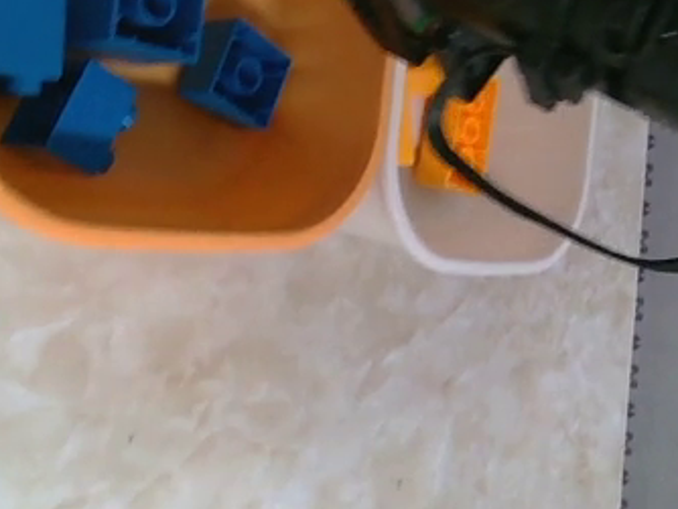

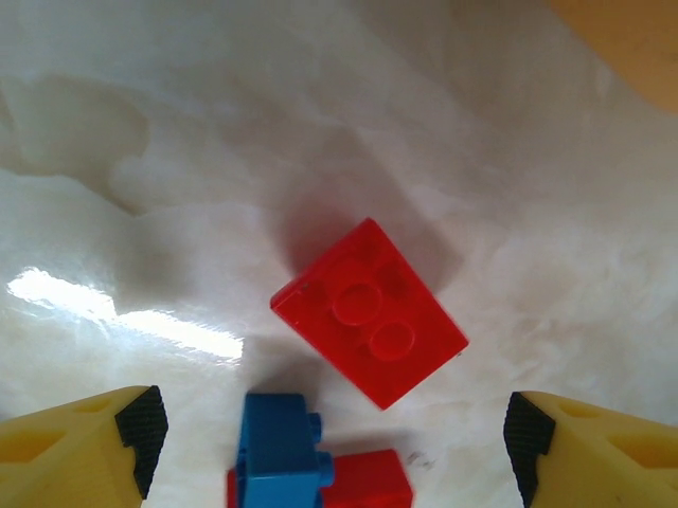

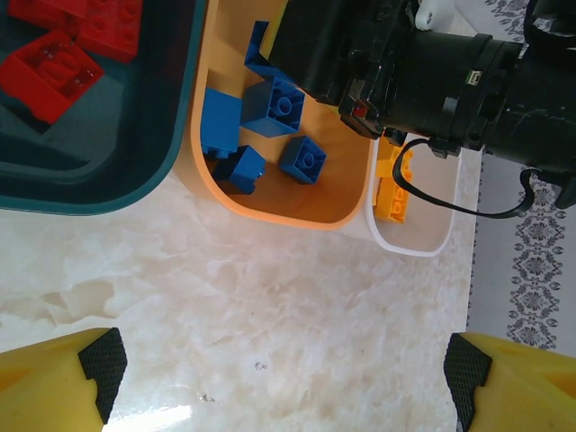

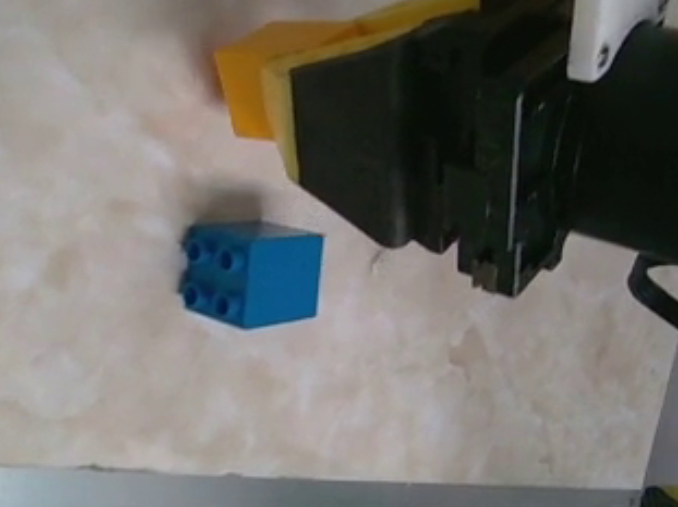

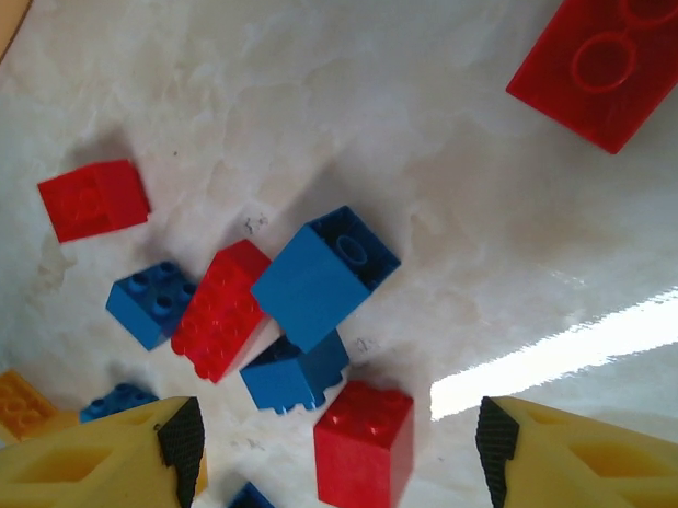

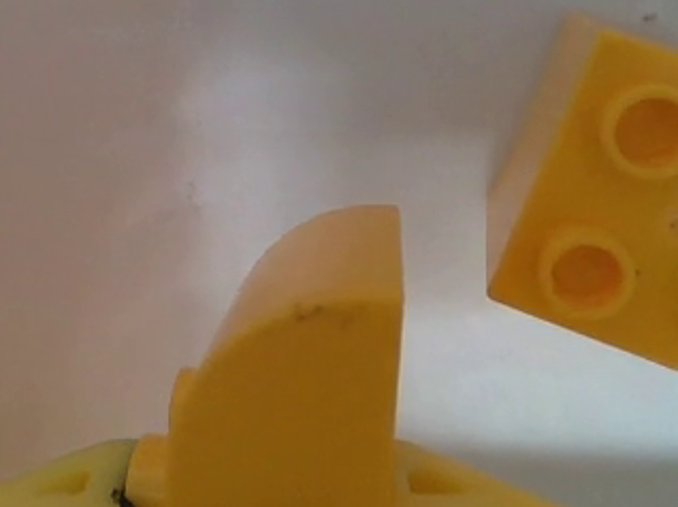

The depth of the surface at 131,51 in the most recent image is 132mm.
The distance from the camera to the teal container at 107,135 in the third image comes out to 225mm.
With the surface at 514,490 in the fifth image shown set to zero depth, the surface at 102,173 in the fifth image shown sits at 115mm.
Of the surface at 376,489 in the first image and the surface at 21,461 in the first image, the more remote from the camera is the surface at 376,489 in the first image.
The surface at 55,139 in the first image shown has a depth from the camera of 231mm.
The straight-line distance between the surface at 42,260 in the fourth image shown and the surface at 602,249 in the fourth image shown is 436mm.
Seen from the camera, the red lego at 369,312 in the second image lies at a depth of 106mm.
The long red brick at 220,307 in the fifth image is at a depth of 185mm.
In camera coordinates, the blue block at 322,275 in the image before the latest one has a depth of 143mm.
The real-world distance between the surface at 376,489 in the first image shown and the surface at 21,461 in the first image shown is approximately 197mm.
